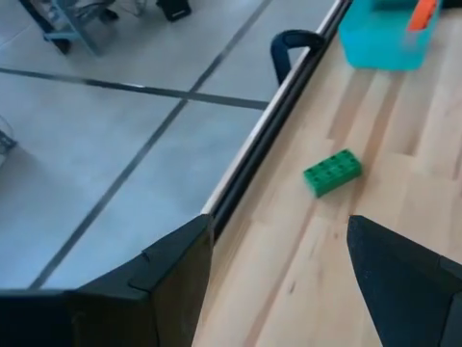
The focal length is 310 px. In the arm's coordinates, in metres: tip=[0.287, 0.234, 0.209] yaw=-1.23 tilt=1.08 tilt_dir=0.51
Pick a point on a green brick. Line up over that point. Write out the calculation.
Green brick: pixel (332, 173)
Spot straight below the gripper: below the picture
Offset right in the picture ≈ 0.019 m
Offset up in the picture ≈ 0.186 m
Picture right, in the arm's axes = (cos(yaw), sin(yaw)) = (cos(-1.23), sin(-1.23)) = (0.334, -0.942)
Picture up, in the arm's axes = (-sin(yaw), cos(yaw)) = (0.942, 0.334)
Move = offset right × picture right + offset up × picture up = 0.019 × (0.334, -0.942) + 0.186 × (0.942, 0.334) = (0.182, 0.044) m
Target = tip + move = (0.287, 0.234) + (0.182, 0.044) = (0.469, 0.278) m
Distance to move = √(0.182² + 0.044²) = 0.187 m
Lined up before moving (within 0.02 m)? 0.187 ≥ 0.02, so no
